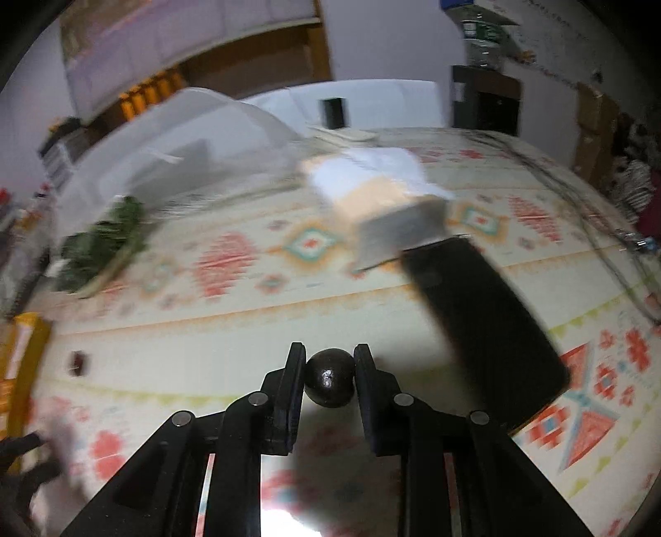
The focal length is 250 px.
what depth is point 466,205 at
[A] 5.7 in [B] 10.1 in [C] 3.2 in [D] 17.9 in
[B]
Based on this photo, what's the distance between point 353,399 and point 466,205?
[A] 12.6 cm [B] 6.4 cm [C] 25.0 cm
[C]
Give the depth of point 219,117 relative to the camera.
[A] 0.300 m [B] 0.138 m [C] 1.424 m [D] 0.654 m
[A]
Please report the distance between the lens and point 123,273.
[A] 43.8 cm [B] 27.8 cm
[B]
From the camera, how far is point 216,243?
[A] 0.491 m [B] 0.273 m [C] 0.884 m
[B]
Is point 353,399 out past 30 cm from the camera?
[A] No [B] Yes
[A]
